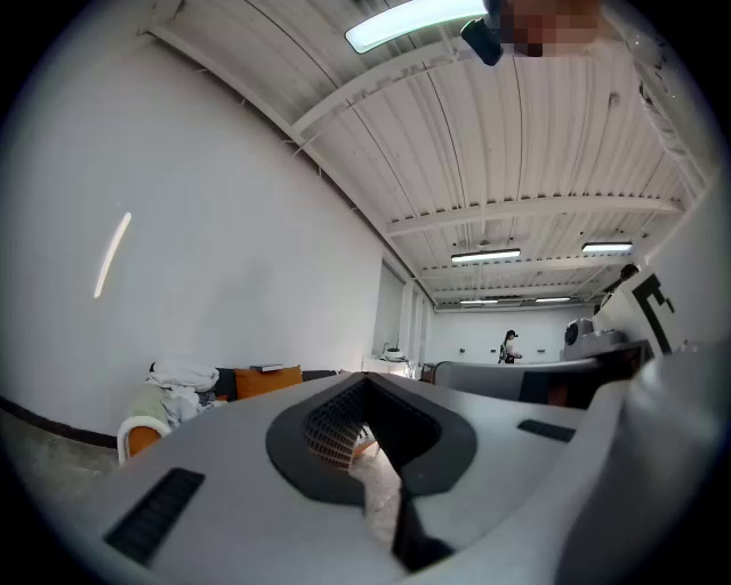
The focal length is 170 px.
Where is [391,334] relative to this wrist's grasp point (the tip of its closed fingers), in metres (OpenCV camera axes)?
(0.577, 0.867, 3.528)

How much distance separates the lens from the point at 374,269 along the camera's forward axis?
2696 millimetres

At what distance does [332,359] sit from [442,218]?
7.792ft

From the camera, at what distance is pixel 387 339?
3505mm

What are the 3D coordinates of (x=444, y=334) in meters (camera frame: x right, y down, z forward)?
(2.904, 1.534, 5.784)

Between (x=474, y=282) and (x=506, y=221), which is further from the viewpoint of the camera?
(x=474, y=282)

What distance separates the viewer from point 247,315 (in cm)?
110.7

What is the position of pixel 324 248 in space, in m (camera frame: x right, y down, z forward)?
(-0.425, -0.470, 1.821)

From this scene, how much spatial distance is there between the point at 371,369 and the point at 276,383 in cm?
141.6

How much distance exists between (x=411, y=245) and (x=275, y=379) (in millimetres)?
3153

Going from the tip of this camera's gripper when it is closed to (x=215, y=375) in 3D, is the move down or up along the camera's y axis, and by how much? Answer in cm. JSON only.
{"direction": "down", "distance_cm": 48.6}

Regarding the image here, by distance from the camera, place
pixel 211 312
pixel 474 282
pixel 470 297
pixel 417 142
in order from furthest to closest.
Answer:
pixel 470 297
pixel 474 282
pixel 417 142
pixel 211 312

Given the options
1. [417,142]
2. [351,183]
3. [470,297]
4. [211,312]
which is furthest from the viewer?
[470,297]

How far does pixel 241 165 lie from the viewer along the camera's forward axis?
102.3 cm

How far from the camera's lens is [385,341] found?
11.116 feet

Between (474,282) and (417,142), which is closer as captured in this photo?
(417,142)

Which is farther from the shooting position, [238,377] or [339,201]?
[339,201]

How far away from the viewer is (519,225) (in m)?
2.10

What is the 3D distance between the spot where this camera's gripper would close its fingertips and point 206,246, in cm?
133.4

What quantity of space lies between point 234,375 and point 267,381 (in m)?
0.24

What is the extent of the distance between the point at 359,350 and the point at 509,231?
120.50 inches

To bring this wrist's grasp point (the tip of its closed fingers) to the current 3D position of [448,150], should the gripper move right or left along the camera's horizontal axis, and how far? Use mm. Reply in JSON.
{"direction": "right", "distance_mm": 874}

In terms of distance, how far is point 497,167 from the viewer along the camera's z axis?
4.595 feet

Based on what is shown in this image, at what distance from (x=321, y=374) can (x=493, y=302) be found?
5.71 metres

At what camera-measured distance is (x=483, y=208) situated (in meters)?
1.84

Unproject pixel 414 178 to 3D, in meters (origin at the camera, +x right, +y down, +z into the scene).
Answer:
(0.614, -1.389, 1.860)

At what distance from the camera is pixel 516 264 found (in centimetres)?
312.9
